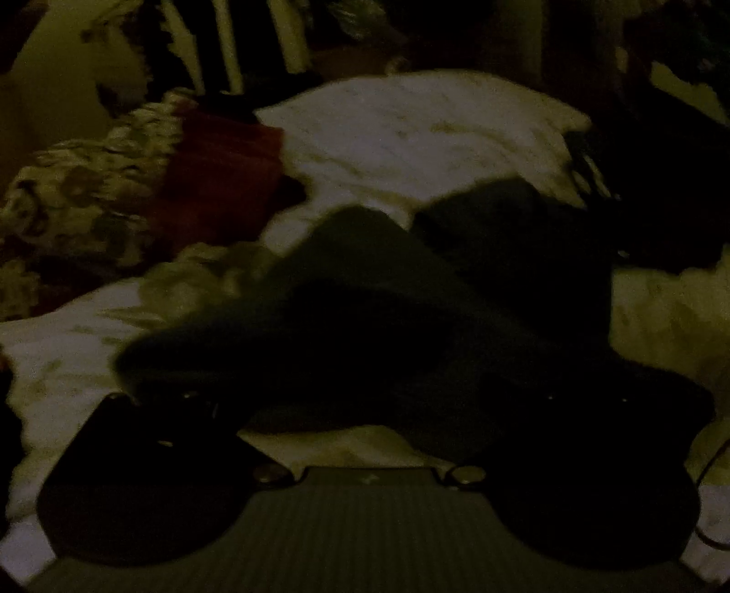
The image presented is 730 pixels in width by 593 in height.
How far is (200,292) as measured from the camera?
32.8cm

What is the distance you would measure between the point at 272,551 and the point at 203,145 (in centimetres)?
54.5

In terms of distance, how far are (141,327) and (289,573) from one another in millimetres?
330

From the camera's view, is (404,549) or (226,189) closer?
(404,549)

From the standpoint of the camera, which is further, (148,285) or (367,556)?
(148,285)

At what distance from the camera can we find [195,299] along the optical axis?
0.323 m

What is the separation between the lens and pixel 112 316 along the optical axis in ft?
0.945

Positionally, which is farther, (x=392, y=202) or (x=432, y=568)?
(x=392, y=202)

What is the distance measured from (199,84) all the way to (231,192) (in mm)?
1515

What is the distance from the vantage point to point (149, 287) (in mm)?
328

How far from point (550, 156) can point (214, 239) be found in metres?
0.550

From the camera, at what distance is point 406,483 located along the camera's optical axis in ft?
0.206

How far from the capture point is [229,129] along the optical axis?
1.576 ft

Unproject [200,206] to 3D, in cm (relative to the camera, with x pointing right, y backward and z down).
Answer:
(-23.3, -43.9, -13.3)

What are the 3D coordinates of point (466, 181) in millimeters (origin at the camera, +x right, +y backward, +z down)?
(157, -474, -175)

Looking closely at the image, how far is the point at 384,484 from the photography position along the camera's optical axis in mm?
63

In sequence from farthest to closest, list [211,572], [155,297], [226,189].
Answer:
1. [226,189]
2. [155,297]
3. [211,572]

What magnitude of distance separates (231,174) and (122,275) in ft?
0.710

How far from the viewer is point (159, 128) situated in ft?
1.396

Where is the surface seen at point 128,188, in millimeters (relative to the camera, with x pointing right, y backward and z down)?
(-328, -377, -155)

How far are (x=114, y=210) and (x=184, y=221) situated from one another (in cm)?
11.0

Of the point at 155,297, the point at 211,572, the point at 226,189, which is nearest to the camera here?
the point at 211,572

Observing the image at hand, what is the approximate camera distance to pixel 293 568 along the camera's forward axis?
0.041 m
